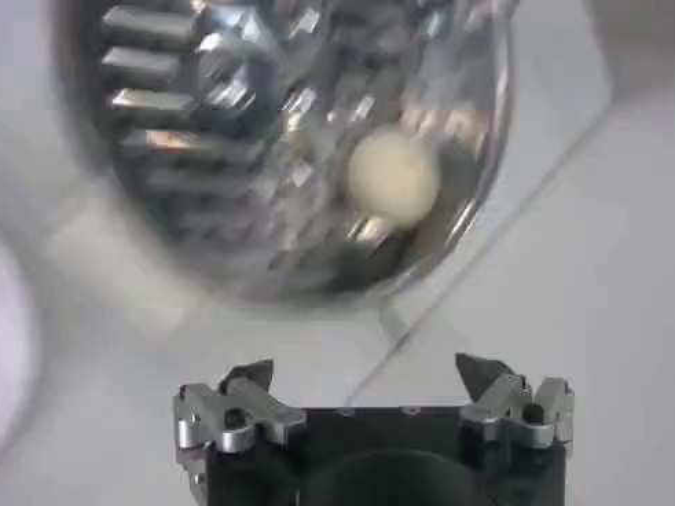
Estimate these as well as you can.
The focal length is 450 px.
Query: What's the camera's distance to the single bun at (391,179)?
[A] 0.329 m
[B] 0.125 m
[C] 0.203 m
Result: A
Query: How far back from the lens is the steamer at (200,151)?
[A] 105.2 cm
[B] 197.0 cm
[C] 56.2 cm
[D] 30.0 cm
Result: D
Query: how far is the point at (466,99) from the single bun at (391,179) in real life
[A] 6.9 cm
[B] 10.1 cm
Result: B
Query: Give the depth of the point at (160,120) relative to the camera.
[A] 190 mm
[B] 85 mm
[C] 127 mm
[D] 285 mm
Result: D
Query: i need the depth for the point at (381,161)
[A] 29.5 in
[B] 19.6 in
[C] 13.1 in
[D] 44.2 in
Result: C
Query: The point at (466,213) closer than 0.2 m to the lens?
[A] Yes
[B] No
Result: B
